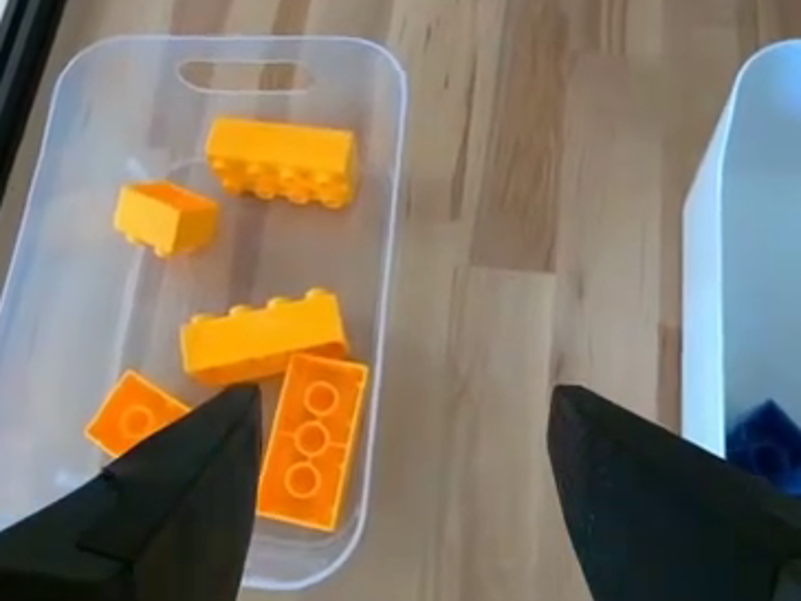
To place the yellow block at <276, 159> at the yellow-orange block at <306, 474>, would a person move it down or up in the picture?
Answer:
Down
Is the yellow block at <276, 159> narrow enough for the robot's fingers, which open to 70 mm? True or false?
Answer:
True
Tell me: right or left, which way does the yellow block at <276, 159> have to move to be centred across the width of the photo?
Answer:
Right
